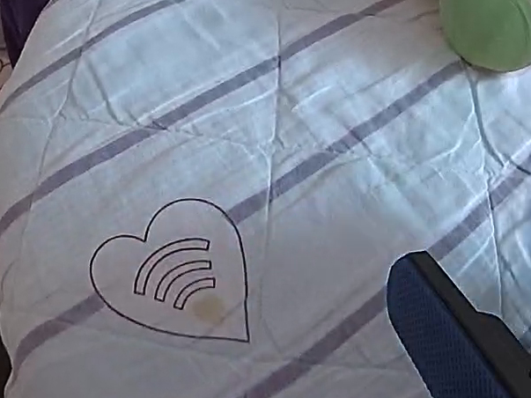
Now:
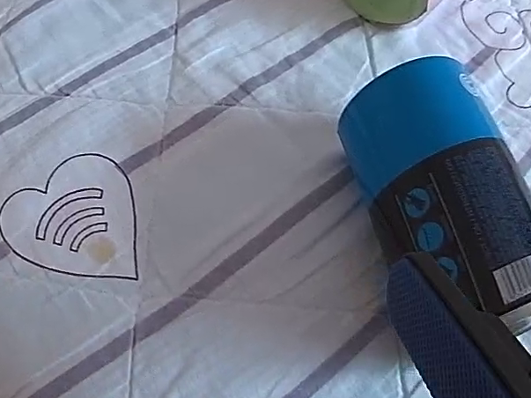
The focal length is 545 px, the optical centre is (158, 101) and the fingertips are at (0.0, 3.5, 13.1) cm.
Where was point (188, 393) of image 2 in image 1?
out of view
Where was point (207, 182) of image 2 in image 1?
[320, 237]
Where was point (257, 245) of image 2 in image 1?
[373, 307]
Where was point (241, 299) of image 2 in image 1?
[356, 365]
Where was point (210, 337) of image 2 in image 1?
out of view
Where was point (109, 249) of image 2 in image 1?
[217, 308]
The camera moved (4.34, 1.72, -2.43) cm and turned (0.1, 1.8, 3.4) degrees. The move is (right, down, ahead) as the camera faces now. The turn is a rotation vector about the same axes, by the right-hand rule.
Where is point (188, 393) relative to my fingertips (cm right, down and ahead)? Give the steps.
In image 1: out of view, so can't triangulate
Depth ≈ 18.9 cm
Right of the camera ≈ 1.1 cm
Down from the camera ≈ 11.3 cm
From the fingertips = (right, down, depth) − fingertips = (1.1, 11.3, 18.9) − (0.0, 3.5, 13.1) = (1.1, 7.8, 5.8) cm
Between the fingers? no
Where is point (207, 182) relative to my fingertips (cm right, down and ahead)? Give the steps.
In image 1: (320, 237)
Lens distortion: too large to triangulate
Depth ≈ 24.6 cm
Right of the camera = (x − centre x) × depth / focal length = (207 − 158) × 24.6 / 545 = 2.2 cm
Down from the camera = (y − centre y) × depth / focal length = (182 − 101) × 24.6 / 545 = 3.7 cm
From the fingertips = (right, down, depth) − fingertips = (2.2, 3.7, 24.6) − (0.0, 3.5, 13.1) = (2.2, 0.2, 11.5) cm
Between the fingers? no
